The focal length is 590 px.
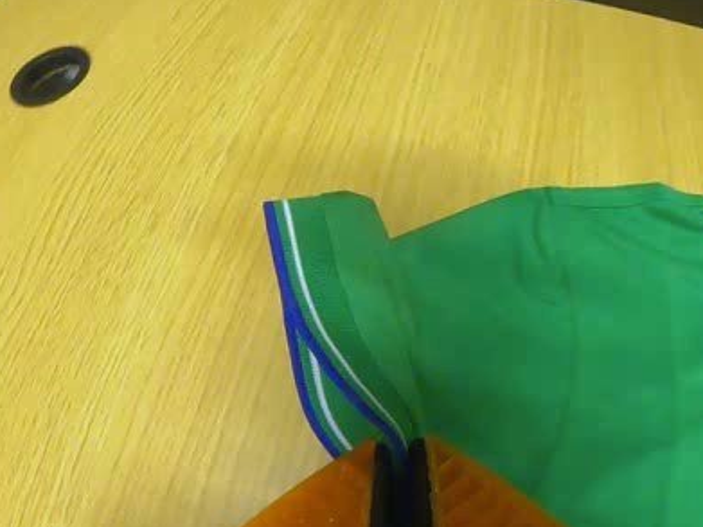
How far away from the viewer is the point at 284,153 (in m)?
0.253

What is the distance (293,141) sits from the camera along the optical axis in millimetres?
256

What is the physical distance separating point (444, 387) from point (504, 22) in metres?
0.227

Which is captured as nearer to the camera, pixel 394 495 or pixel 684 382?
pixel 394 495

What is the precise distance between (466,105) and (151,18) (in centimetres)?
20.2

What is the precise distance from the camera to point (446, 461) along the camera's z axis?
13.1 centimetres

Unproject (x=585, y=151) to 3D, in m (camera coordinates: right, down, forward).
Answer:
(0.108, -0.058, 0.245)

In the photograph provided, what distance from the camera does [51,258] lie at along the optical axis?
23.2cm

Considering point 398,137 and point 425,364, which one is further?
point 398,137

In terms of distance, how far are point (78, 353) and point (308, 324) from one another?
12.4 centimetres

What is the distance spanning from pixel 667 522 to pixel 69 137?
0.327 metres

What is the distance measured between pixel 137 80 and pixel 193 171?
8.5 centimetres

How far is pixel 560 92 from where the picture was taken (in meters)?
0.263

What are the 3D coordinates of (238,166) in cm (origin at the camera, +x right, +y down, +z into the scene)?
(-5.1, -4.9, 25.1)

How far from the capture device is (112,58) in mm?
293

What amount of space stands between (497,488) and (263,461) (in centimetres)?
9.9

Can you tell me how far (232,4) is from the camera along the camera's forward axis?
30.6cm

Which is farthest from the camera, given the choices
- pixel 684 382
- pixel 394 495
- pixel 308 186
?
pixel 308 186

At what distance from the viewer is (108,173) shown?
0.833 feet

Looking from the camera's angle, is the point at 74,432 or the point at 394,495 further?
the point at 74,432

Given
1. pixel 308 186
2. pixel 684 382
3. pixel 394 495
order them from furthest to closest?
1. pixel 308 186
2. pixel 684 382
3. pixel 394 495

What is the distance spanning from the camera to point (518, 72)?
0.885 feet

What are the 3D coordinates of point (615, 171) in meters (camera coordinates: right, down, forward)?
(0.120, -0.046, 0.239)
